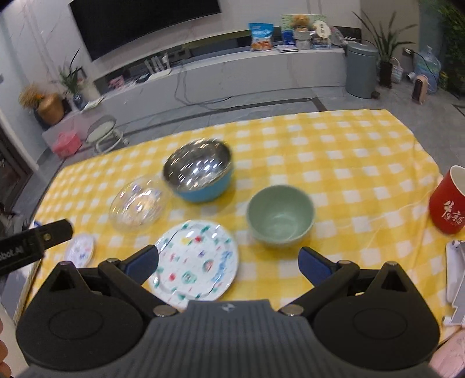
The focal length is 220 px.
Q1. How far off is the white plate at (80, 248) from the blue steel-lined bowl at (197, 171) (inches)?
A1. around 12.1 inches

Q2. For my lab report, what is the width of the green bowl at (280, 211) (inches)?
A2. around 3.7 inches

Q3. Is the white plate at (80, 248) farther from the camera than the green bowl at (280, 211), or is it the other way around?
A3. the white plate

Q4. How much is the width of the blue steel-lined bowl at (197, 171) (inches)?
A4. around 4.6 inches

